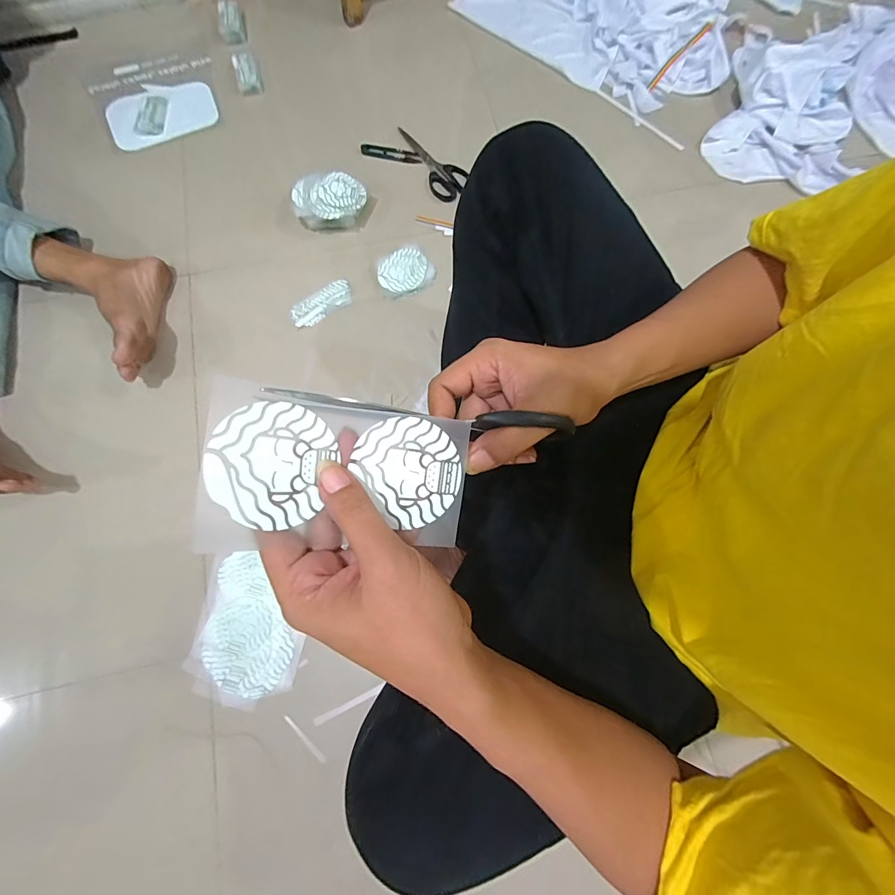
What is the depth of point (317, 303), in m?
0.66
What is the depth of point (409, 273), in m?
0.67
